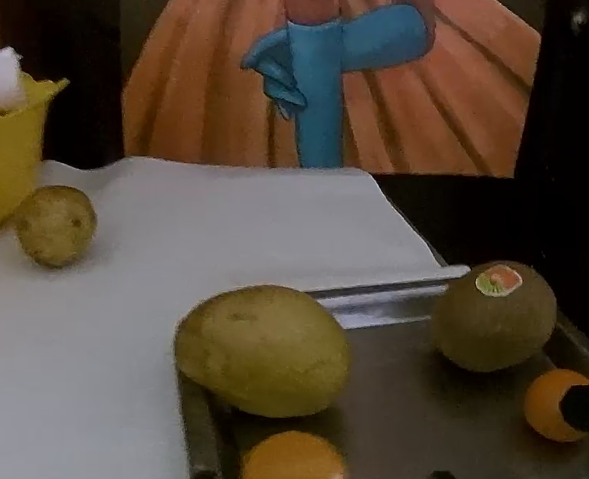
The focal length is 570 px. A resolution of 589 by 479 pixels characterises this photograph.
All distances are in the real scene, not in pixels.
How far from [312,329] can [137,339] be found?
0.363 feet

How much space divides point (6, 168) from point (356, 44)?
515 mm

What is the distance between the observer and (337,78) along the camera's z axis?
0.76 meters

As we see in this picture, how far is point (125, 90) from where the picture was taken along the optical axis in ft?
2.36

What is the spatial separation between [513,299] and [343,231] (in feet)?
0.63

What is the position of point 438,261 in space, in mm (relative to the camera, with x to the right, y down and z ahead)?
(100, 14, 388)

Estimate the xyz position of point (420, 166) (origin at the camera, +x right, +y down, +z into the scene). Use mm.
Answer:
(189, -114, 845)

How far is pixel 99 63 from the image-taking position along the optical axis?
0.70m

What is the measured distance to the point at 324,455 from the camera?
177 mm

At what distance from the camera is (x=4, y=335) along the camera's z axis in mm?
280

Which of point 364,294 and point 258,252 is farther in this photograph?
point 258,252

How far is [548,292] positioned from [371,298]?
9.6 cm

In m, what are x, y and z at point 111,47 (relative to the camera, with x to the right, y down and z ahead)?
(-0.237, -0.257, 0.690)

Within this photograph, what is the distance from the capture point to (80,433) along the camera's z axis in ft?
0.72

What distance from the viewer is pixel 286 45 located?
28.82 inches

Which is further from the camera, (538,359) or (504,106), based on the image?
(504,106)

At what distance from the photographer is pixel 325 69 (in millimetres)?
754

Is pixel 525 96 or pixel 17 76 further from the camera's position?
pixel 525 96

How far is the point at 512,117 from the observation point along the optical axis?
83.9 centimetres

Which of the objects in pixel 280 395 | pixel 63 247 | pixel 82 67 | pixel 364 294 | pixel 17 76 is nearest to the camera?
pixel 280 395

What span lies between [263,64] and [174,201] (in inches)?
13.76

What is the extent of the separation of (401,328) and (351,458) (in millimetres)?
101

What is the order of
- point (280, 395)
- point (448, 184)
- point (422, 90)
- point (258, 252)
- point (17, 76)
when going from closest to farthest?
point (280, 395) → point (258, 252) → point (17, 76) → point (422, 90) → point (448, 184)
